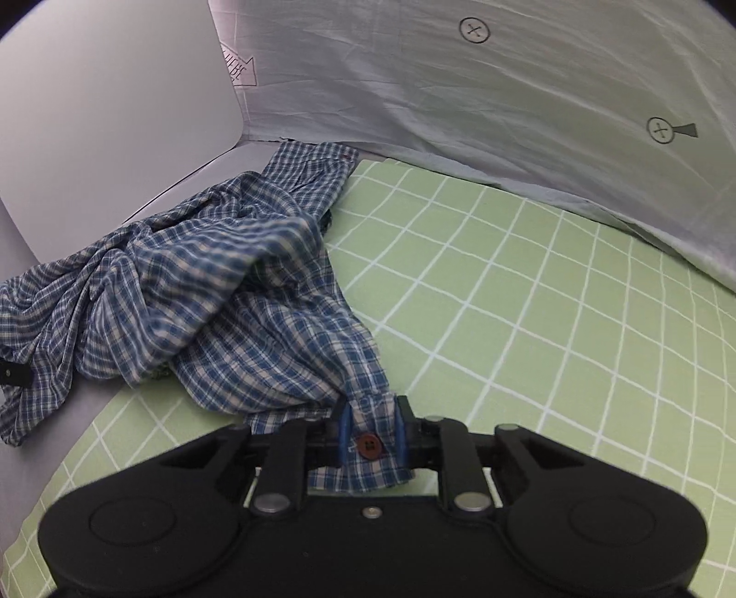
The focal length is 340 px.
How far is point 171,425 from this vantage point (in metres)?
0.18

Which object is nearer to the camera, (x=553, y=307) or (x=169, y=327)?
(x=169, y=327)

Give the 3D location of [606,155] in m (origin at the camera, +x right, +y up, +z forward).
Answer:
(0.213, 0.151, 0.239)

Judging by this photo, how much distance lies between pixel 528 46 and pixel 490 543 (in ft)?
1.10

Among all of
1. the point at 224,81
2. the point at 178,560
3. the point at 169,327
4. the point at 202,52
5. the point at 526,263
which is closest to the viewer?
the point at 178,560

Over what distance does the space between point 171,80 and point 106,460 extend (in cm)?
46.6

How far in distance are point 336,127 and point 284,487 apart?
0.45 meters

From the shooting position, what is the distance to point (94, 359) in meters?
0.17

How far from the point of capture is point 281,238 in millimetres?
171

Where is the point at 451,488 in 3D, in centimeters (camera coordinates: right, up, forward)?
(1.5, -3.3, 6.0)

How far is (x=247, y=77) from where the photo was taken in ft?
1.34

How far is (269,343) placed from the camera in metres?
0.16

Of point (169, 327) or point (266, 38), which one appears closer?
point (169, 327)

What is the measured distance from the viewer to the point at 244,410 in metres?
0.16

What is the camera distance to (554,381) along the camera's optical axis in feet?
0.60

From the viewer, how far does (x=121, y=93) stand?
0.28 meters

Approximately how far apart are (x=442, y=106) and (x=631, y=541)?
1.216 feet
